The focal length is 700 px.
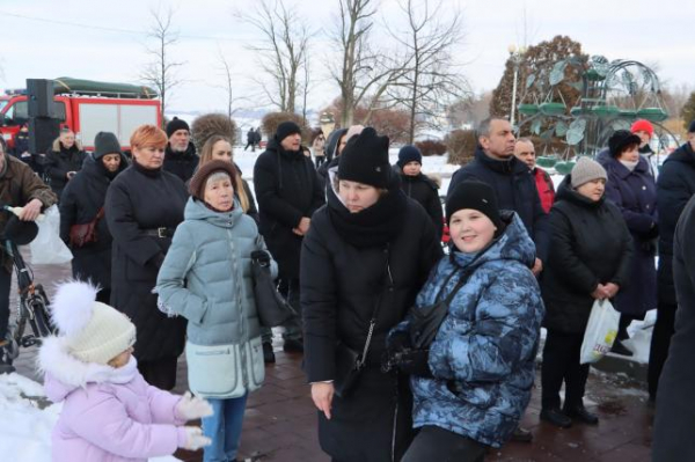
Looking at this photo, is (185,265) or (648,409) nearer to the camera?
(185,265)

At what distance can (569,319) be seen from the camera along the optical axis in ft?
15.2

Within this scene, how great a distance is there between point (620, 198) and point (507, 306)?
3.54 meters

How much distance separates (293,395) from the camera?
524 centimetres

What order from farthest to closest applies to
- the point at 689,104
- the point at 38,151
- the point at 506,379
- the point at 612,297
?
the point at 689,104 > the point at 38,151 > the point at 612,297 > the point at 506,379

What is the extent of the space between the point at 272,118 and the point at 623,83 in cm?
1653

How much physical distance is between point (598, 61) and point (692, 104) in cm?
2636

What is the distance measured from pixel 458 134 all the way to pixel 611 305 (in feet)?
91.4

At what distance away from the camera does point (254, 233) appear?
3.93 meters

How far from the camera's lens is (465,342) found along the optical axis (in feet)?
8.45

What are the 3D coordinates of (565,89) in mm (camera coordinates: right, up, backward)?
(10357, 6703, -33125)

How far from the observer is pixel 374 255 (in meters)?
2.88

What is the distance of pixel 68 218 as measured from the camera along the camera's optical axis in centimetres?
560

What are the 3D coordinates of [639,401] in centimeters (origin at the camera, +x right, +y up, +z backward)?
(220, -128, -524)

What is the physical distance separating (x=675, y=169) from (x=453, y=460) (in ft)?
10.7

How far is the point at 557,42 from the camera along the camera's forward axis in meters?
35.6

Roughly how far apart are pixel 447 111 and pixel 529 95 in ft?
13.2

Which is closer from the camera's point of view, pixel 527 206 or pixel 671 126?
pixel 527 206

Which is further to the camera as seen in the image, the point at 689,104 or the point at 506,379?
the point at 689,104

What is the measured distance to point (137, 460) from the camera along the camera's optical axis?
2699 millimetres

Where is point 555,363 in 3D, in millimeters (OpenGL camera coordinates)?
(1408, -895, -4730)

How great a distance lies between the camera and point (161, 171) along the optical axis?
15.3 feet

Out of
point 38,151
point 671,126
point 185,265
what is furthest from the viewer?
point 671,126
